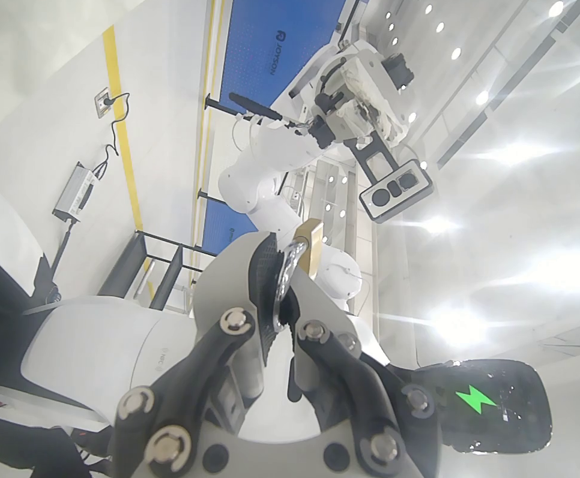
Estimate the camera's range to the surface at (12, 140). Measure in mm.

978 mm

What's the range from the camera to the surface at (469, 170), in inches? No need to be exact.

208 in

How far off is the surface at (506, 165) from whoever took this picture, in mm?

4623 mm

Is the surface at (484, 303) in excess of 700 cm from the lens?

no

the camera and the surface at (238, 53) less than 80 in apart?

no

